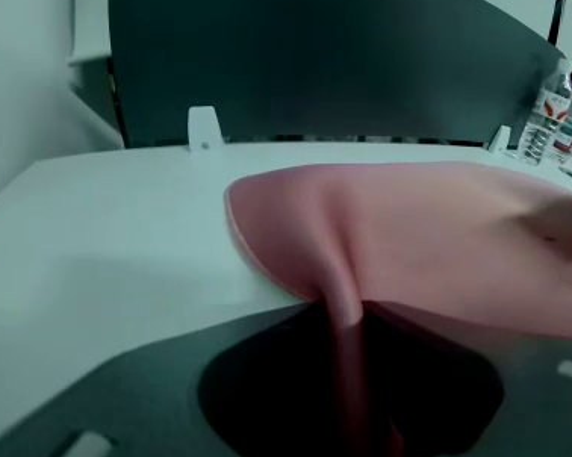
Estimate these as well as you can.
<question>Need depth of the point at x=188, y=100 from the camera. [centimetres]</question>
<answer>25.8</answer>
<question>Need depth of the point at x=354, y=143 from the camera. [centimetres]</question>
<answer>31.6</answer>
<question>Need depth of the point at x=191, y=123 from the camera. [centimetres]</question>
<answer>27.1</answer>
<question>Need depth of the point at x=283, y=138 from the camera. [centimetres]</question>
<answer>30.9</answer>
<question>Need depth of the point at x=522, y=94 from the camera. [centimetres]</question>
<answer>23.8</answer>
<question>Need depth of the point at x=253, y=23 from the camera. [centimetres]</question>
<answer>19.9</answer>
